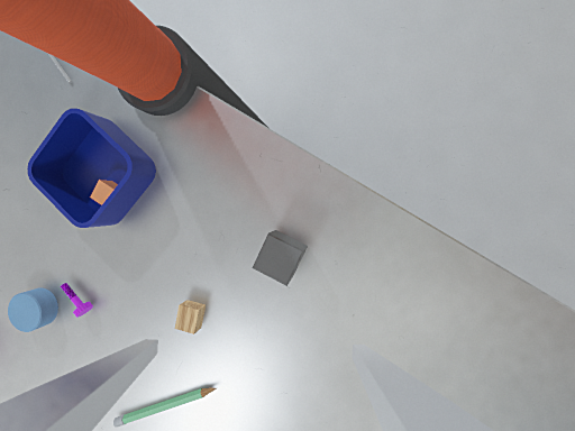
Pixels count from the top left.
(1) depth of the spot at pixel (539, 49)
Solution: 82.0 cm.
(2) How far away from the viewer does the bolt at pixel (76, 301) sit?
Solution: 36.8 cm.
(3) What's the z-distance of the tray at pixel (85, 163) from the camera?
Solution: 37.0 cm.
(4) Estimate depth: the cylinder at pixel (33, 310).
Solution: 36.5 cm.
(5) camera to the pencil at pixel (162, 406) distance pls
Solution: 35.8 cm.
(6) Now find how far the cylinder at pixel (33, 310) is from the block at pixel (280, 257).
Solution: 30.1 cm.
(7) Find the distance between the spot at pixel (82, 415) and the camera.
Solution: 7.5 cm.
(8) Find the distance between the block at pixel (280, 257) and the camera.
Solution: 30.0 cm.
